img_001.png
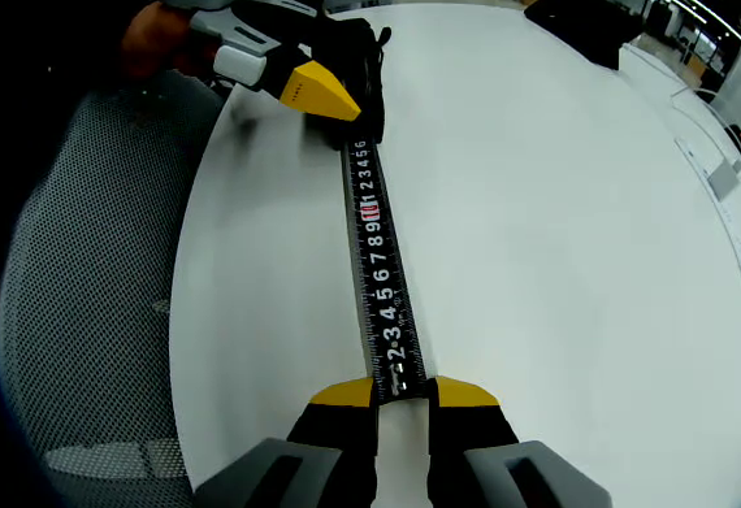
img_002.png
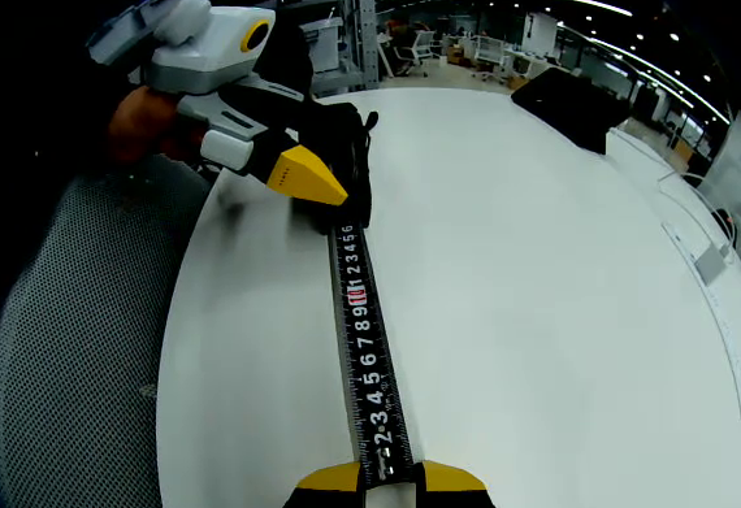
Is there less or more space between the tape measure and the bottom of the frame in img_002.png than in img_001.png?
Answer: less
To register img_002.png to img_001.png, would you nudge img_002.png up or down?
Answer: up
